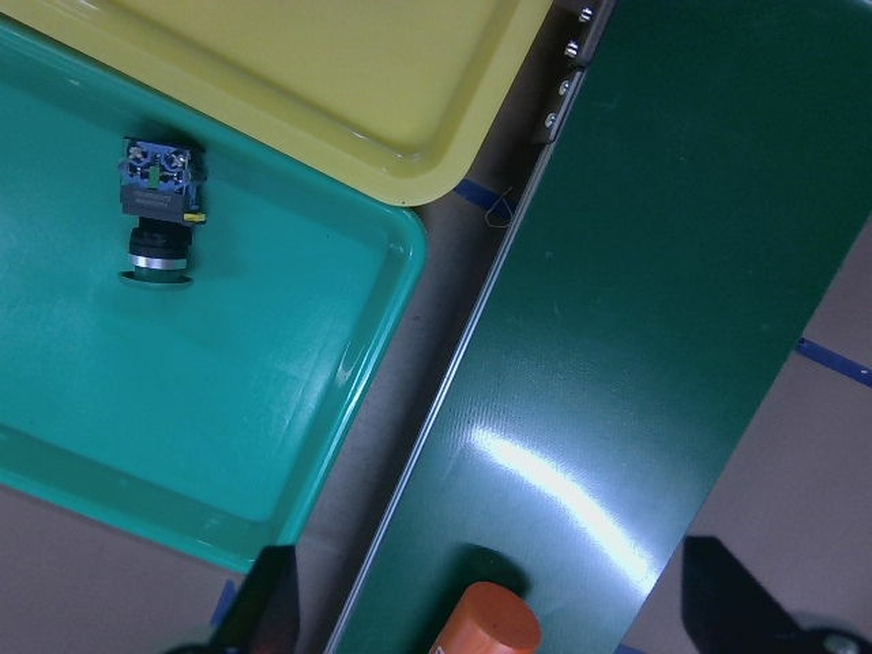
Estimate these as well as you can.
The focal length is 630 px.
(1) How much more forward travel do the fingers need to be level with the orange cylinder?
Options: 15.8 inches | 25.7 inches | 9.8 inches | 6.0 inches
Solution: 6.0 inches
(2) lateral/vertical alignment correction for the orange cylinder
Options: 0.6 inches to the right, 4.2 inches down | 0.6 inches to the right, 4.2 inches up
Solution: 0.6 inches to the right, 4.2 inches down
